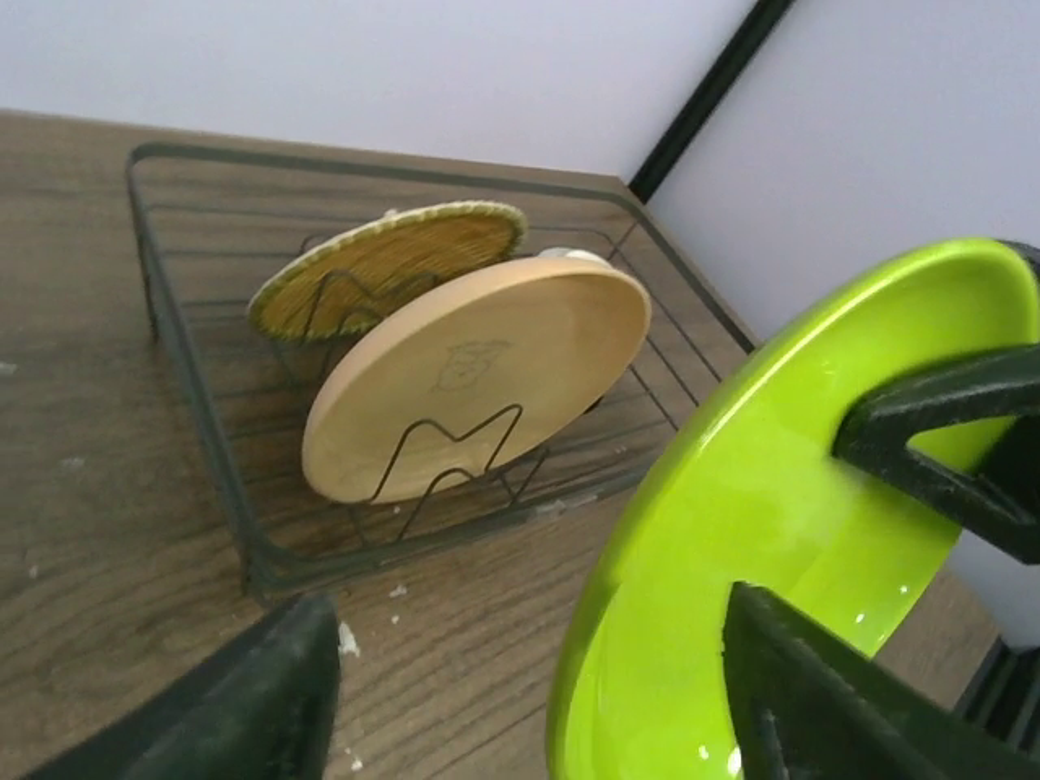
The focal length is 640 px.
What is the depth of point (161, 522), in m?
0.33
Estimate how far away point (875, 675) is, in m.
0.06
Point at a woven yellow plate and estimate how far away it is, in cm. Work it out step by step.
Position in the image: (382, 268)
Edges: (261, 331), (504, 203)
Span in the image = sqrt((504 - 261)^2 + (331 - 203)^2) = 275 px
Physical span ≈ 16.6 cm
Depth = focal length * physical span / span in the image = 640 * 16.6 / 275 = 38.6 cm
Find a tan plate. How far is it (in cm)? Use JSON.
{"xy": [472, 382], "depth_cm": 36.0}
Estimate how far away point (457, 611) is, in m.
0.37
